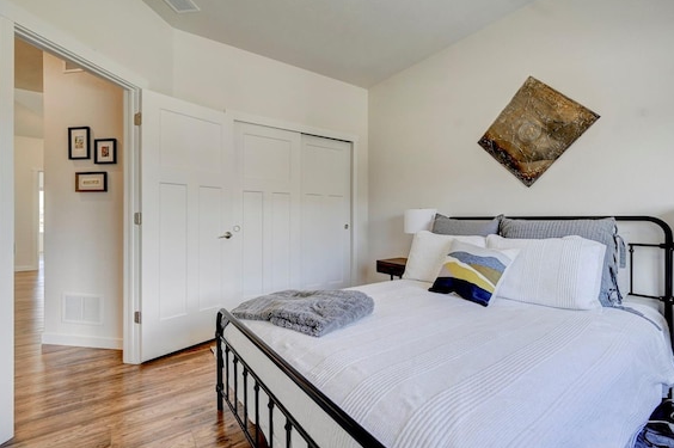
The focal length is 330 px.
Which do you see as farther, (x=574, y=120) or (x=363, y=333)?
(x=574, y=120)

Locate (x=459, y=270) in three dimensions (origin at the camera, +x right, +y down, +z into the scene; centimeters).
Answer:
(70, 27, 190)

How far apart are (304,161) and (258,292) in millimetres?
1491

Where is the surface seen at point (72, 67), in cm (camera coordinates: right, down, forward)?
(-223, -132, 287)

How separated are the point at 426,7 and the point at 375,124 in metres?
1.54

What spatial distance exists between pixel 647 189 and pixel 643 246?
34 centimetres

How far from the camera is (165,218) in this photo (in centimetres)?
260

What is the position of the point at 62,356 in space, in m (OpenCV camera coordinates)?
(-2.12, 1.03, 2.62)

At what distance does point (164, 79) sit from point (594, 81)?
10.4 ft

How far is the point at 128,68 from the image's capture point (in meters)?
2.41

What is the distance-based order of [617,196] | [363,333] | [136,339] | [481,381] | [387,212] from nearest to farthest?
[481,381] < [363,333] < [617,196] < [136,339] < [387,212]

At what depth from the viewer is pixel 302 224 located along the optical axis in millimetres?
3752

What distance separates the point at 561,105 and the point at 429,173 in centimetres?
122

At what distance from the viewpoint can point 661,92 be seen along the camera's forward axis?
75.3 inches

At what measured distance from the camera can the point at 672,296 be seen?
6.02ft

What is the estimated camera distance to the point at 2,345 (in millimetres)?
1610

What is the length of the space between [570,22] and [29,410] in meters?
4.14

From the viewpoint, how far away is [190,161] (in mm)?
2765

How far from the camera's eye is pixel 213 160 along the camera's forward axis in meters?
2.93

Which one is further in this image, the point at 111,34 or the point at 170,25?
the point at 170,25

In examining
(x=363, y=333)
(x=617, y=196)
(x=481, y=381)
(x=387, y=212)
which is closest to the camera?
(x=481, y=381)

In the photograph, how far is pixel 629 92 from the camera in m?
2.03
